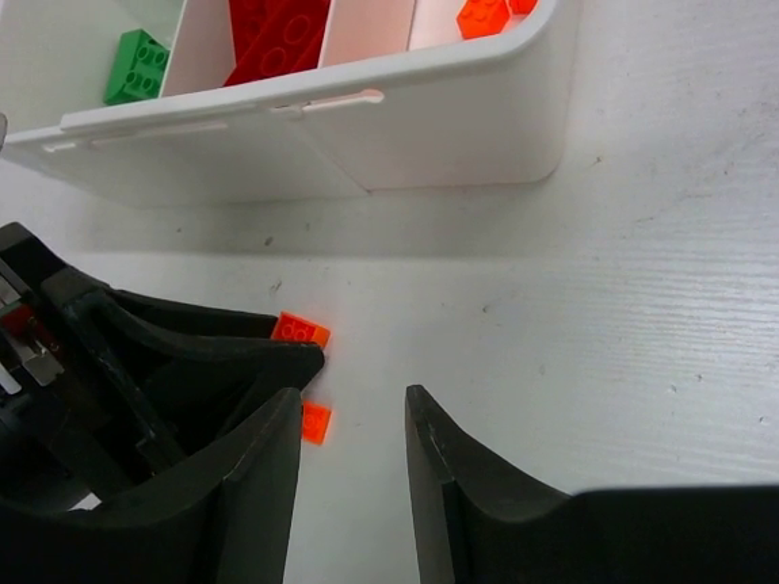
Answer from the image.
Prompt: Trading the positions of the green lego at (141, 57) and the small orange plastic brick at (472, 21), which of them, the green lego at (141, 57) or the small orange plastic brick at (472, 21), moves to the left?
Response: the small orange plastic brick

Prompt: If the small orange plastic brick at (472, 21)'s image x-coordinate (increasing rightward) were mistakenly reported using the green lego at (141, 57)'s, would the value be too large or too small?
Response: too small

